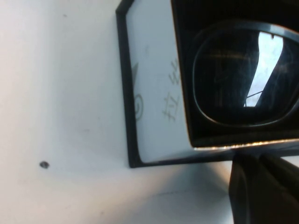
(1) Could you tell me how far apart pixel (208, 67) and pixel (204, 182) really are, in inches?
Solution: 1.9 inches.
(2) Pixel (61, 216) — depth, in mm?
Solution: 95 millimetres.
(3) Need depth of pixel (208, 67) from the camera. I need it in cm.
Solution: 10.6 centimetres.
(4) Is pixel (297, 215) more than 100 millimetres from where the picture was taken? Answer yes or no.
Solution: No.
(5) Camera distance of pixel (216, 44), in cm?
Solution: 10.6 centimetres.
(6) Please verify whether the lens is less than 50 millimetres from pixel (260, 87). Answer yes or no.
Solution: No.
